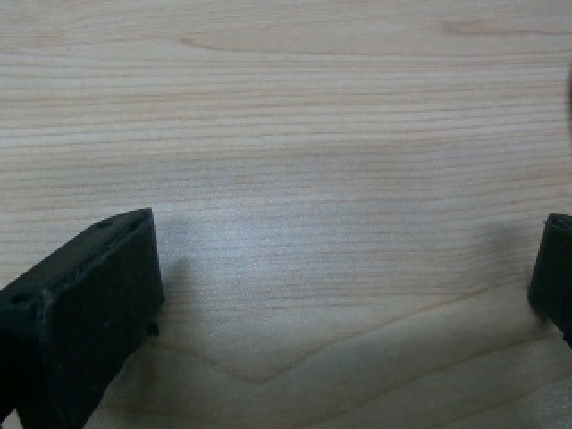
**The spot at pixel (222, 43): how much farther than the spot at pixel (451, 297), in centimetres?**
4.3

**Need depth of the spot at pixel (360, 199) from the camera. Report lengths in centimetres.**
14.1

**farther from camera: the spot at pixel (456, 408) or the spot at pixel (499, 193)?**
spot at pixel (499, 193)

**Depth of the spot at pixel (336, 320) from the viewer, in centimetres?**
12.5

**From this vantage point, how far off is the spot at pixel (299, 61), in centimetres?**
16.6

